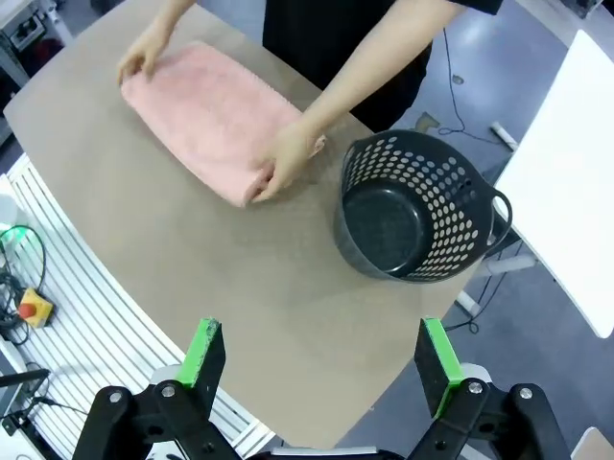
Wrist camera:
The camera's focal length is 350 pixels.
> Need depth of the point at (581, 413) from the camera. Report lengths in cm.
Roughly 157.8 cm
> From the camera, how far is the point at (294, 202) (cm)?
Roughly 68.2 cm
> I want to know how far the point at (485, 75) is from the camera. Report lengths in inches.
Roughly 77.6 in
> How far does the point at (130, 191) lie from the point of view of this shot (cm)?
Roughly 65.2 cm
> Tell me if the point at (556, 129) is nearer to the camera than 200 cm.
Yes
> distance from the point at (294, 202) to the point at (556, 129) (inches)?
Roughly 32.4 in
